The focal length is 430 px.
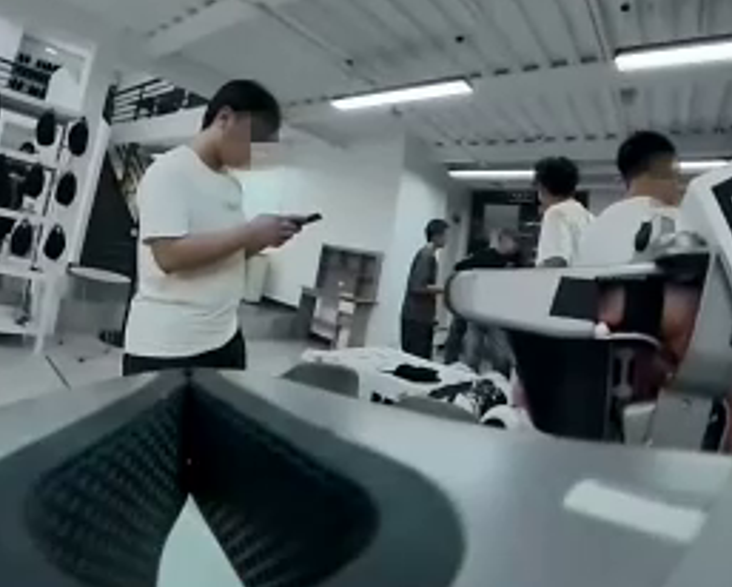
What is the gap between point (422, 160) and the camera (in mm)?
5722

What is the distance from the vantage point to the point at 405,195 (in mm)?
5545

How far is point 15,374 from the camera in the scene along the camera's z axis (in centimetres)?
227.6

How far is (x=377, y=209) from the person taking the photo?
5.585m

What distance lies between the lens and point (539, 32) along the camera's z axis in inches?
115.87

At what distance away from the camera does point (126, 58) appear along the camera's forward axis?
3077mm

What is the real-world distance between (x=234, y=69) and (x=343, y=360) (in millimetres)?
3276

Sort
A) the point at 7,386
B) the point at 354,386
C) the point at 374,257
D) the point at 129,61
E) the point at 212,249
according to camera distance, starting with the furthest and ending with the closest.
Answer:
the point at 374,257, the point at 129,61, the point at 7,386, the point at 354,386, the point at 212,249

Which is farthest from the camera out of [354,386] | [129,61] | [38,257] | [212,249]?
[129,61]

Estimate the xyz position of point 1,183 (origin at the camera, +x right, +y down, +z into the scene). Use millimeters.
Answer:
(-2422, -624, 2134)

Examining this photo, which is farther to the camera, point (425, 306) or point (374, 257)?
point (374, 257)

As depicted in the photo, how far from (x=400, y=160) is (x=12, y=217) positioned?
443.5 centimetres

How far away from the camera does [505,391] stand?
3.828 m

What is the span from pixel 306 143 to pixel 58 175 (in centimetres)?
383.1

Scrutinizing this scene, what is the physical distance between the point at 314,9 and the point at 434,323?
2697 mm

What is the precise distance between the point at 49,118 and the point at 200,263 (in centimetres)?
235.0

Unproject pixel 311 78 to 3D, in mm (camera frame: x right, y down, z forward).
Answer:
(-451, -2187, 4090)

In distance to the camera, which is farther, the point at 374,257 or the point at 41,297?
the point at 374,257

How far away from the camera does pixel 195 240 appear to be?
3.614 ft

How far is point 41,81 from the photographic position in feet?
19.282

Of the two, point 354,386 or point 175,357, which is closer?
point 175,357

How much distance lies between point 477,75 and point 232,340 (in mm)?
3491

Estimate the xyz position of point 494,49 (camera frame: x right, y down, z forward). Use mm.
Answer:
(1156, -1856, 3265)
